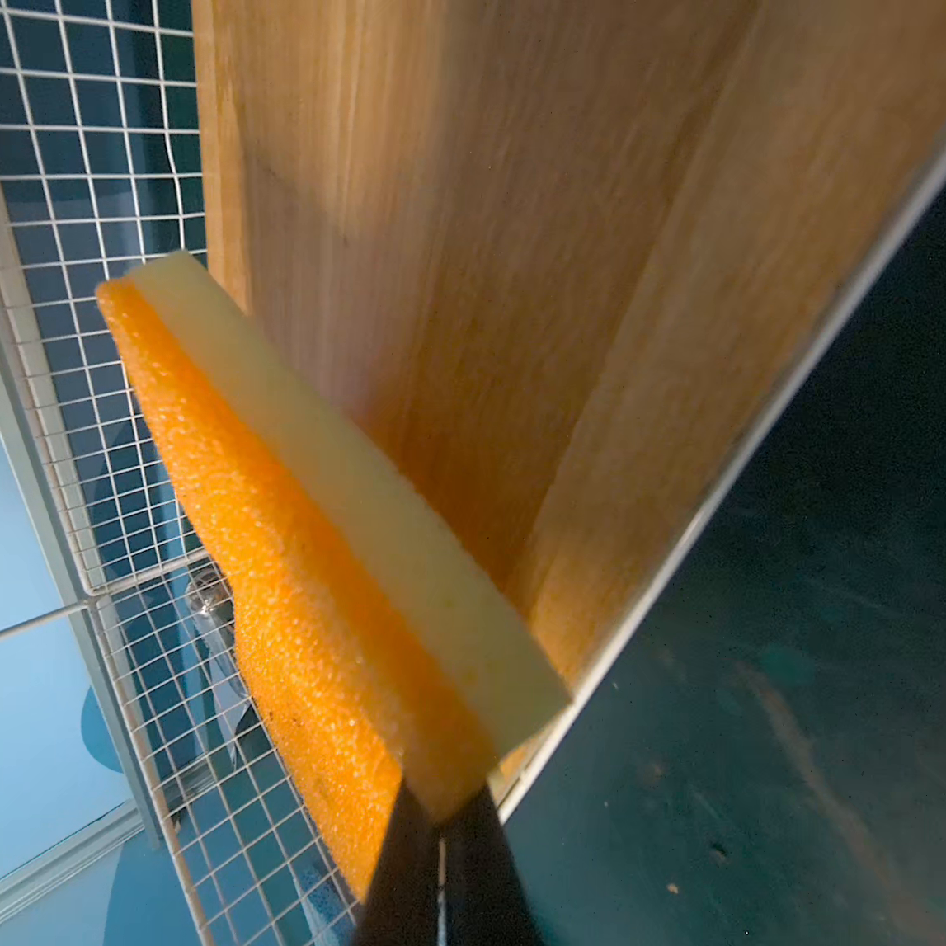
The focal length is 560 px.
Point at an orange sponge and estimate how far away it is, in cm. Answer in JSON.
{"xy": [401, 678], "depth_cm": 7.8}
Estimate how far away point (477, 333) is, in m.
0.112
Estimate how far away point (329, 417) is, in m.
0.101
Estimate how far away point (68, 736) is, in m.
0.584
